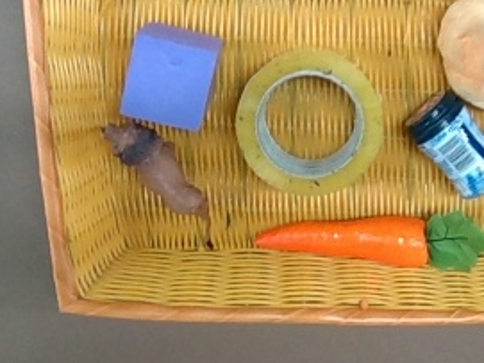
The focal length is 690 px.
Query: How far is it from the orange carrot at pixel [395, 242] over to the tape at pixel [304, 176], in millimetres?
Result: 94mm
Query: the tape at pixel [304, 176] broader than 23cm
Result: No
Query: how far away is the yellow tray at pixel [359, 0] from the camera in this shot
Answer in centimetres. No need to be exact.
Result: 55cm
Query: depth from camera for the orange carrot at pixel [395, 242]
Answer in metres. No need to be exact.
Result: 0.56m
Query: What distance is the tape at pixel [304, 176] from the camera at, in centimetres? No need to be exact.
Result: 54cm
